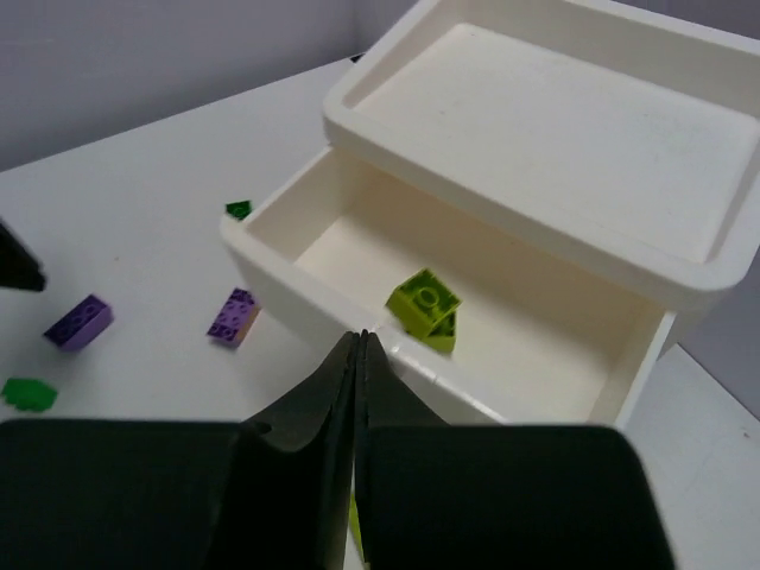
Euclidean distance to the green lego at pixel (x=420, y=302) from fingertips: 13 cm
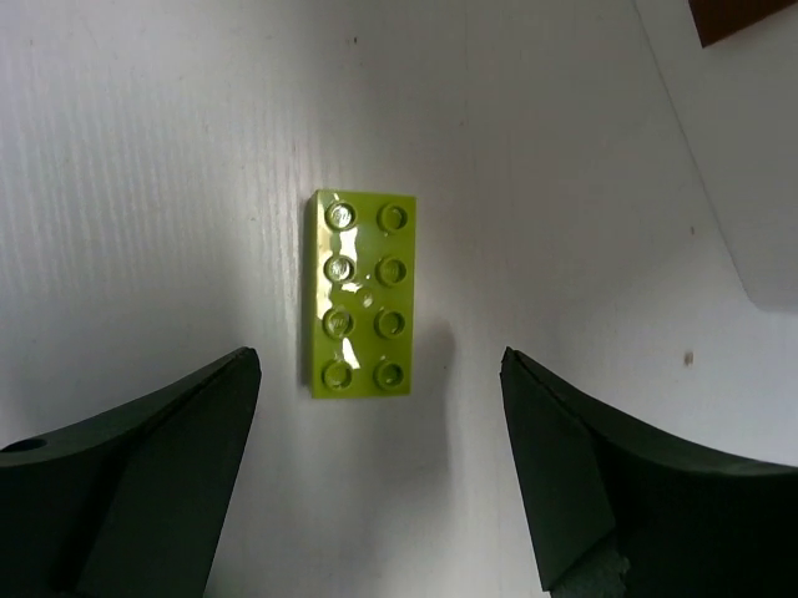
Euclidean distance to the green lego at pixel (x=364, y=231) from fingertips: 4 cm
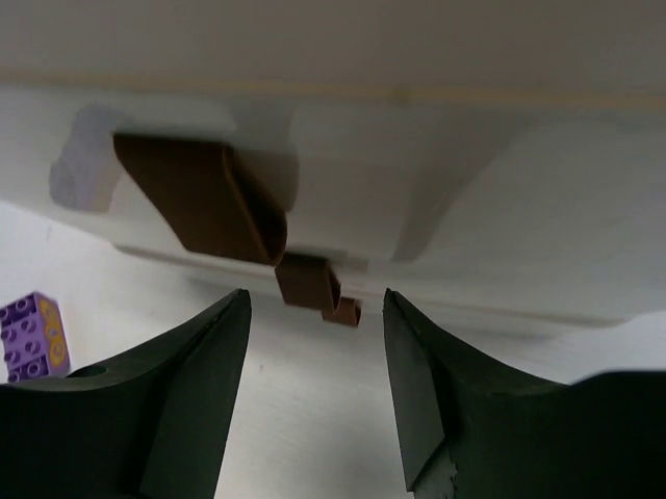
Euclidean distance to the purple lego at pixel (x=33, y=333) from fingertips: 25 cm
